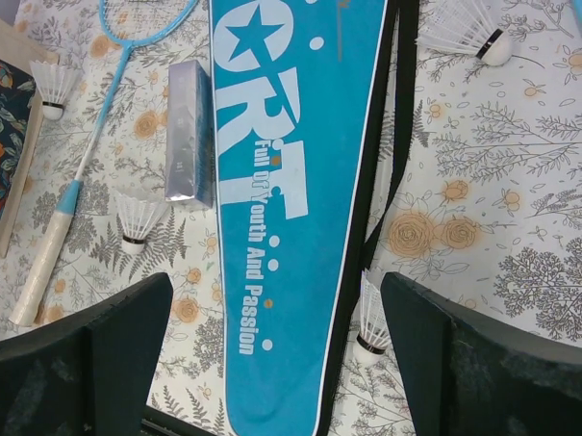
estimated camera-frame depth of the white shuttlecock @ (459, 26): 36 cm.
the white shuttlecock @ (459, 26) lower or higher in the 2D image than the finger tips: Higher.
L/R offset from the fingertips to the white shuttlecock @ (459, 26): 18 cm to the right.
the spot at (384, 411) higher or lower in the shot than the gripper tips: Lower.
